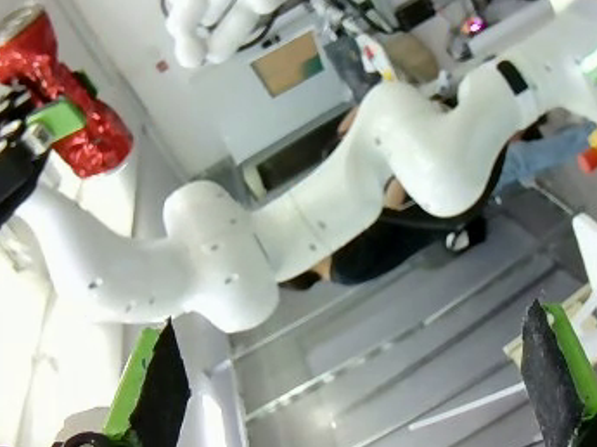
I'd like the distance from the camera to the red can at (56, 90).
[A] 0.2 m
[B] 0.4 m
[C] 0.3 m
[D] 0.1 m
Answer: B
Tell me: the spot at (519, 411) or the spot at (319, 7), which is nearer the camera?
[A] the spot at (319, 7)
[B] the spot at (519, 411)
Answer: A
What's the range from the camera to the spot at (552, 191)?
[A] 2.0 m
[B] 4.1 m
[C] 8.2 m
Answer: B
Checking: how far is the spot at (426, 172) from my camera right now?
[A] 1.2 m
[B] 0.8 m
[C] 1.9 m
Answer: B
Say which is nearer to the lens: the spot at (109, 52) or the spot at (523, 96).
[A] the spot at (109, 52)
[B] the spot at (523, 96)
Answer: B
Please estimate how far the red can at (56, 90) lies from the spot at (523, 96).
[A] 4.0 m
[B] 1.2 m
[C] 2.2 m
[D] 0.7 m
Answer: D
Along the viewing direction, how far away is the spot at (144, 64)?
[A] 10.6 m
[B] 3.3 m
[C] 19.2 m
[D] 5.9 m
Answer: D
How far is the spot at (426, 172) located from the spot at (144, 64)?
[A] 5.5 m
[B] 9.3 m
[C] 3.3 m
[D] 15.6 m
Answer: A
